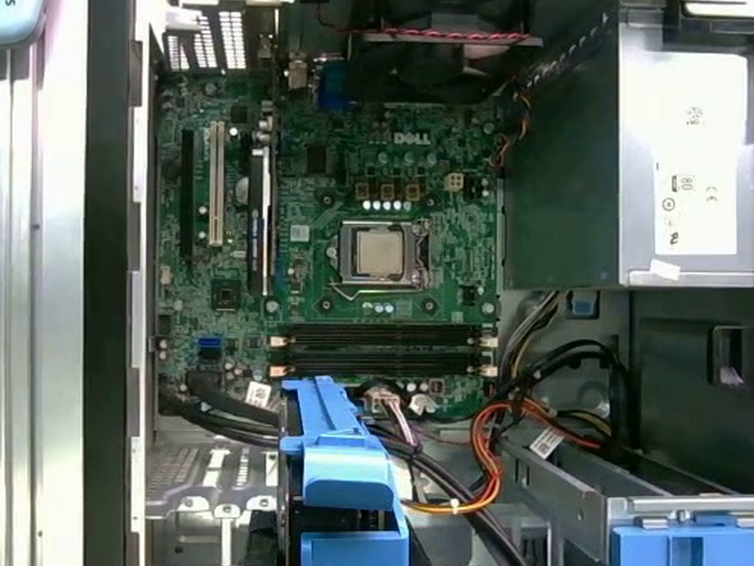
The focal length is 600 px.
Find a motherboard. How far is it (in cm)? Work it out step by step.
Location: (329, 225)
Edge pixels: (160, 240), (496, 242)
Span in the image = sqrt((496 - 160)^2 + (242 - 240)^2) = 336 px
Real span: about 24.2 cm
Depth = focal length * real span / span in the image = 600 * 24.2 / 336 = 43.2 cm
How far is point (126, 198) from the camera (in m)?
0.27
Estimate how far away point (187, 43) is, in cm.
37.1
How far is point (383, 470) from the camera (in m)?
0.12
